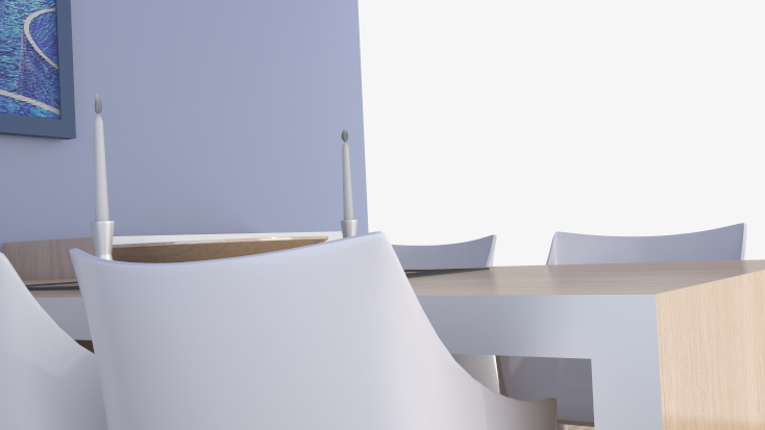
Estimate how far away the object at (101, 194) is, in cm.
161.2
